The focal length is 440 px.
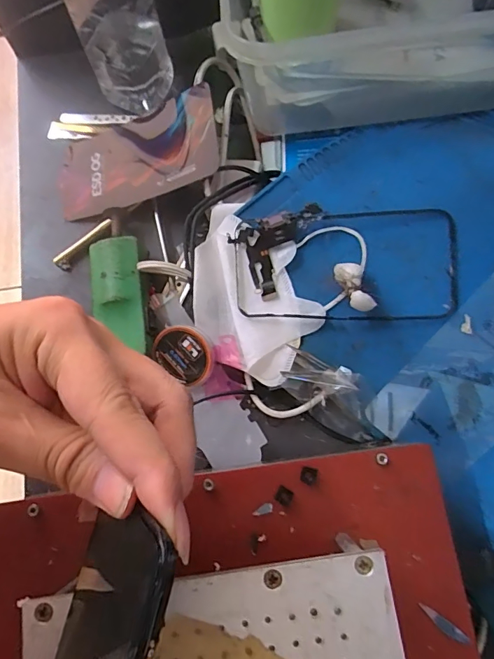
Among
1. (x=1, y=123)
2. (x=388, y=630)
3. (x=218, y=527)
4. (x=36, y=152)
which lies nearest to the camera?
(x=388, y=630)

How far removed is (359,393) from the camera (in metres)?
0.323

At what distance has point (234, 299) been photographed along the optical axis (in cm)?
32.5

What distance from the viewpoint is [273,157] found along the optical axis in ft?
1.259

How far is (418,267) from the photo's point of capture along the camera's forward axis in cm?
30.1

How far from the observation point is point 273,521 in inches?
9.73

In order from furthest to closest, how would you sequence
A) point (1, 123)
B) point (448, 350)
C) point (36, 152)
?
point (1, 123) > point (36, 152) > point (448, 350)

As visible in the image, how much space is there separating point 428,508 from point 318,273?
167 millimetres

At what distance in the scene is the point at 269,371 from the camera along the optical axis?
1.082ft

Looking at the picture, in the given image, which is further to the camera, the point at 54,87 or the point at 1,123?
the point at 1,123

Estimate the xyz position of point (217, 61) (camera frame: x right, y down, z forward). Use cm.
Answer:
(-2.6, -23.4, 38.3)

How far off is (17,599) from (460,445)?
286 millimetres

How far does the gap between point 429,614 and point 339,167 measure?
284 mm

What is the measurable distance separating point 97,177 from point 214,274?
0.157 metres

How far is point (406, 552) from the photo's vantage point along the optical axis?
9.47 inches

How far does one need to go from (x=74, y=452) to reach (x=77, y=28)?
0.339 meters

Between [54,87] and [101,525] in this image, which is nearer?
[101,525]

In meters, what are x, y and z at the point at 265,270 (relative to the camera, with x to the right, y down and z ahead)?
(0.014, -0.044, 0.326)

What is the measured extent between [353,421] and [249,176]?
0.669ft

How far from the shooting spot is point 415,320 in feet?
0.979

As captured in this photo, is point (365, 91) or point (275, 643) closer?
point (275, 643)

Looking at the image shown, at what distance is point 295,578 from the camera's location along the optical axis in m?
0.192

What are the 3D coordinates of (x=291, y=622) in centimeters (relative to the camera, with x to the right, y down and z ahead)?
(1.9, 12.5, 18.7)
